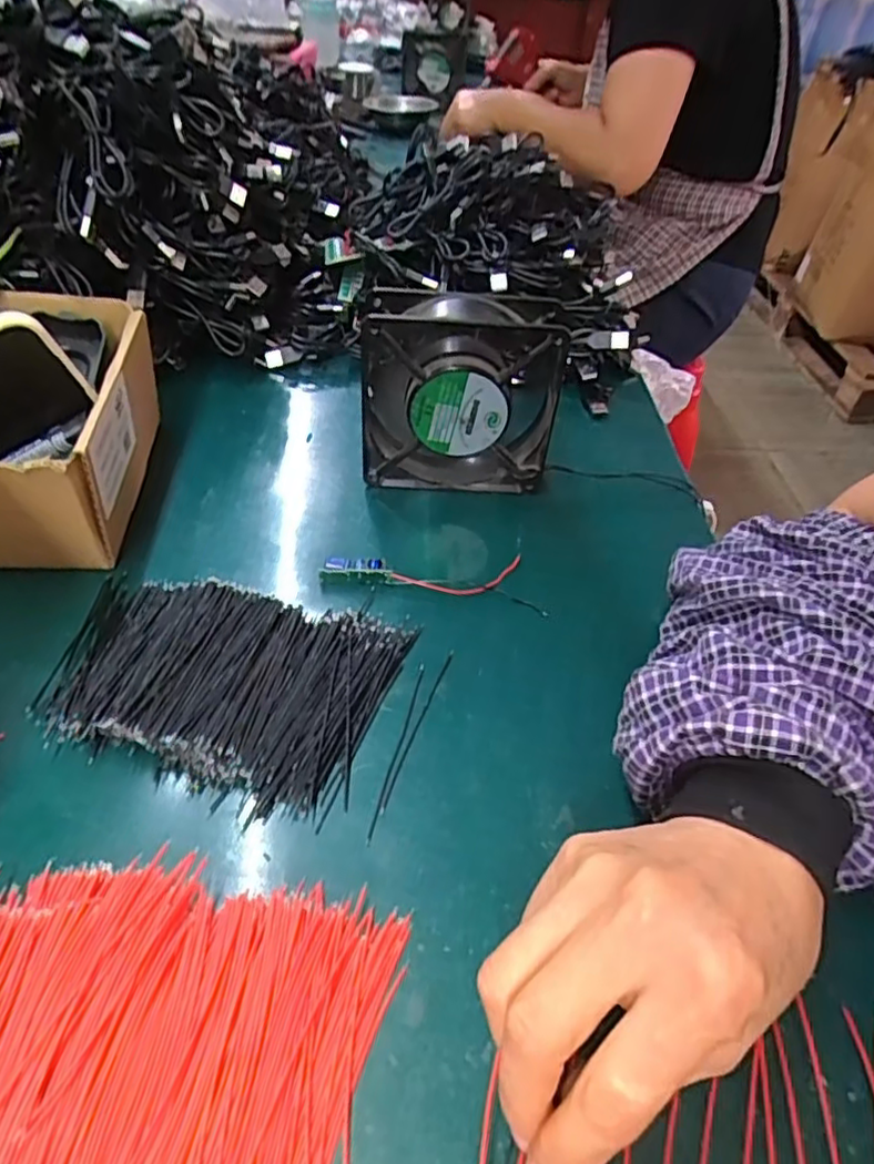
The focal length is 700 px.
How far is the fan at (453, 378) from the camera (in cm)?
45.2
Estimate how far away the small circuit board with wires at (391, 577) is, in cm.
42.1
